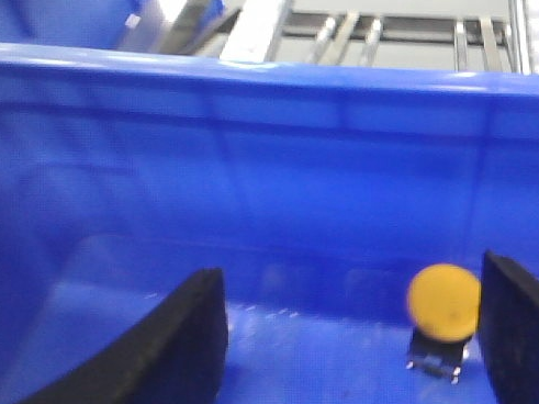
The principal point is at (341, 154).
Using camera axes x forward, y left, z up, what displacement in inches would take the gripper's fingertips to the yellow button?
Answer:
(5.9, -1.9, -1.4)
